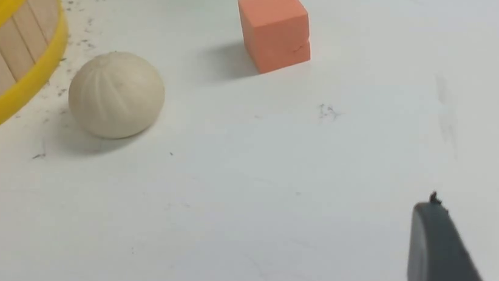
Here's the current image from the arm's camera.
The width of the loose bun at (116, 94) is 49 mm.
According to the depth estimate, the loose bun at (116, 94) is 282 mm from the camera.
